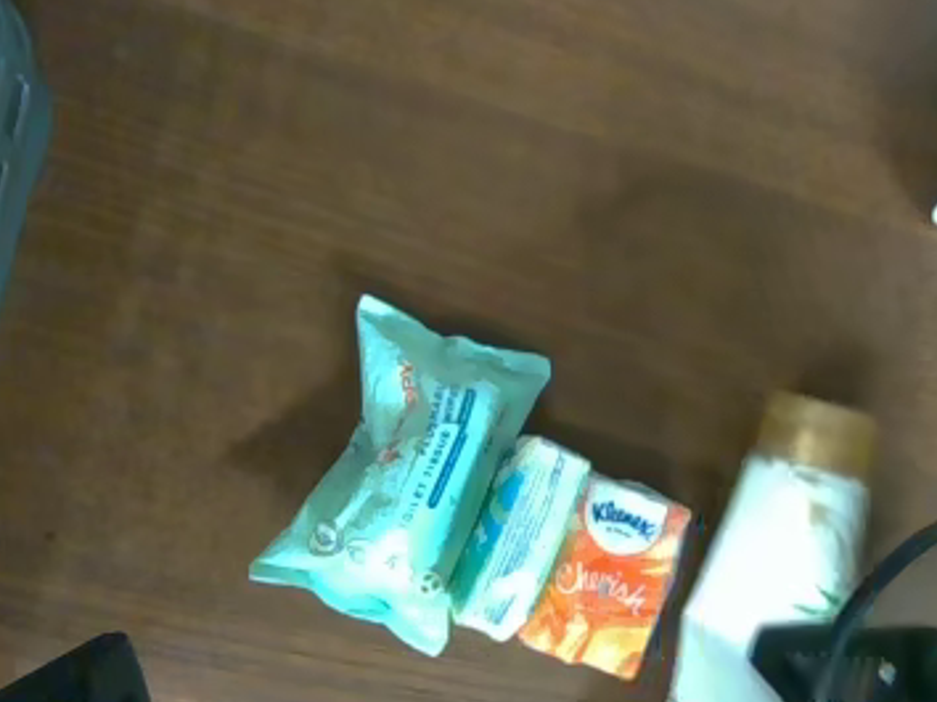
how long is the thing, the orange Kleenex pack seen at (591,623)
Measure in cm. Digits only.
7.3
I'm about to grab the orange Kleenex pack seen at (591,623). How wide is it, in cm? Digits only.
4.7
